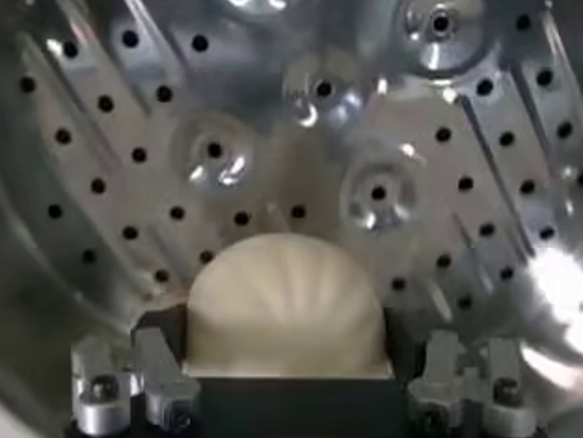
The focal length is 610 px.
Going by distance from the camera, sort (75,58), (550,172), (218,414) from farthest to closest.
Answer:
(550,172)
(75,58)
(218,414)

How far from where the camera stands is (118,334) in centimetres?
26.8

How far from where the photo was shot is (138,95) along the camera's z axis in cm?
23.9

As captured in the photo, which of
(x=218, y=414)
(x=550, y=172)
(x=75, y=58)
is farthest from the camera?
(x=550, y=172)

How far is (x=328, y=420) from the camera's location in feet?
0.50

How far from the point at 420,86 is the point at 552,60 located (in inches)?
2.09

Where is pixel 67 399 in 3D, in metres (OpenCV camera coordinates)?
(-0.079, 0.064, 0.216)

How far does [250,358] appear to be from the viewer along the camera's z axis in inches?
9.03

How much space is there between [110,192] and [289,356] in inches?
3.98

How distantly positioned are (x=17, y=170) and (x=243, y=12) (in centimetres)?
11.4

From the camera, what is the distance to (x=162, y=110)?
242mm

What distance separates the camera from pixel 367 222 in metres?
0.27

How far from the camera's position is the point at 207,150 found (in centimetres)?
25.0

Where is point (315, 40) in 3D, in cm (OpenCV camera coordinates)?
(0.9, -6.9, 23.4)

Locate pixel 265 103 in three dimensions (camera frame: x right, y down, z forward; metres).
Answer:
(-0.011, -0.046, 0.242)

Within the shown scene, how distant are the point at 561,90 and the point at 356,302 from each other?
0.12m

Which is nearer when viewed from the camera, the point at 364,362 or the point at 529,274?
the point at 364,362

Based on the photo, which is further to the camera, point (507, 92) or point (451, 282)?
point (451, 282)

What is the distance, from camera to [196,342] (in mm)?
233

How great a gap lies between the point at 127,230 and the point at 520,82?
175mm

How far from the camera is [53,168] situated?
0.819 feet

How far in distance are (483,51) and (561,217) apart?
82 millimetres

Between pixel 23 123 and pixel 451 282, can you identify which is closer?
pixel 23 123
